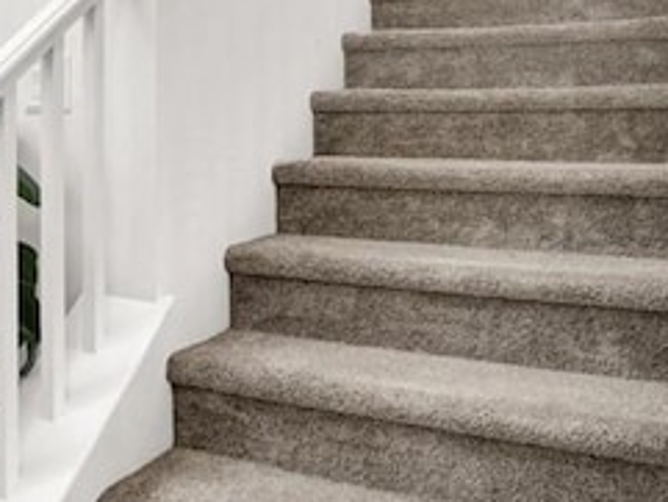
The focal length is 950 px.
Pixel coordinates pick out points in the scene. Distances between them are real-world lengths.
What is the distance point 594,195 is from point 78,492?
1241 mm

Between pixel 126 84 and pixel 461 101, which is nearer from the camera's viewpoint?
pixel 126 84

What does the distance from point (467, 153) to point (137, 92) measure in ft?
3.24

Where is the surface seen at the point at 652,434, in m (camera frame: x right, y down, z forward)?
(0.50, 0.28, 1.60)

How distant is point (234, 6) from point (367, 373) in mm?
896

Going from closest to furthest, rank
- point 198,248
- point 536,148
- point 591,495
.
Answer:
point 591,495
point 198,248
point 536,148

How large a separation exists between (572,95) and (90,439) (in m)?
1.41

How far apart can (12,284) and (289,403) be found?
0.58 meters

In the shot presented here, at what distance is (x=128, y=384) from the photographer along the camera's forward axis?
70.5 inches

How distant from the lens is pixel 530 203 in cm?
223

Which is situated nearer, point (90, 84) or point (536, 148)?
point (90, 84)

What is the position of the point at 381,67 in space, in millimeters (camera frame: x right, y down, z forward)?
(133, -536, 2773)

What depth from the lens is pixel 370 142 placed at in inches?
102

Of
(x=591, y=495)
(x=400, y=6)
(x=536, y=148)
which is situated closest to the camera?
(x=591, y=495)

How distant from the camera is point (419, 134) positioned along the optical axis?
2554mm

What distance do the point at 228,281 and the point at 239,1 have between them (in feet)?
2.14

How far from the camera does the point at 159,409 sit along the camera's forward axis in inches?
75.1

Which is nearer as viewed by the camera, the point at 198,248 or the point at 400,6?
the point at 198,248

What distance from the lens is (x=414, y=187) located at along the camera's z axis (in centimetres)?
231

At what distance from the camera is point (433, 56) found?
273cm

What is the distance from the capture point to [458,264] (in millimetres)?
2008

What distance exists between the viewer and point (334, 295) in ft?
6.91

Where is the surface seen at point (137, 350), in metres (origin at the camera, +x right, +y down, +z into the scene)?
(-0.38, 0.19, 1.84)
